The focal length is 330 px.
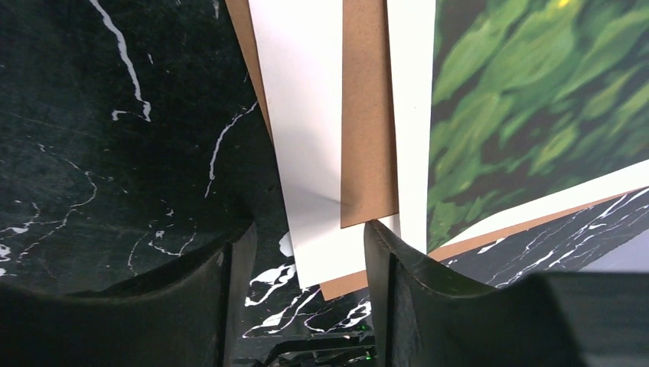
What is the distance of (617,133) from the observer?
182mm

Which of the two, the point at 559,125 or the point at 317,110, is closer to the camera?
the point at 317,110

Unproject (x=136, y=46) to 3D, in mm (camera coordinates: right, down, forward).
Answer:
(-49, -37, 85)

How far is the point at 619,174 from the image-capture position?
221mm

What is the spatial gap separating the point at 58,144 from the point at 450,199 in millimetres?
169

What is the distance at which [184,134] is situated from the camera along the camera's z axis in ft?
0.35

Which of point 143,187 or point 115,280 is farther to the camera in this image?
point 115,280

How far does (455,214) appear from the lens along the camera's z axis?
0.627 ft

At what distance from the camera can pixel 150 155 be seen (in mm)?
110

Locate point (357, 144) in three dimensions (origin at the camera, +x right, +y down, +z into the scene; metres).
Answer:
(0.013, -0.017, 0.131)

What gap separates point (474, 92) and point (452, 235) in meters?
0.11

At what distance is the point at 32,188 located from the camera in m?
0.10

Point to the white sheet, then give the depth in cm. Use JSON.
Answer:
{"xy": [298, 115], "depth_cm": 11.3}

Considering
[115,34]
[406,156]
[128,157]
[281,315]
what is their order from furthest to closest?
[281,315] > [406,156] > [128,157] > [115,34]

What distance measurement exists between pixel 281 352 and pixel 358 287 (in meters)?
0.10

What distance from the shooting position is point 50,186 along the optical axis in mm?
107

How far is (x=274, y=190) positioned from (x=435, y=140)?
7.2 centimetres

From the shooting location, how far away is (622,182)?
233mm
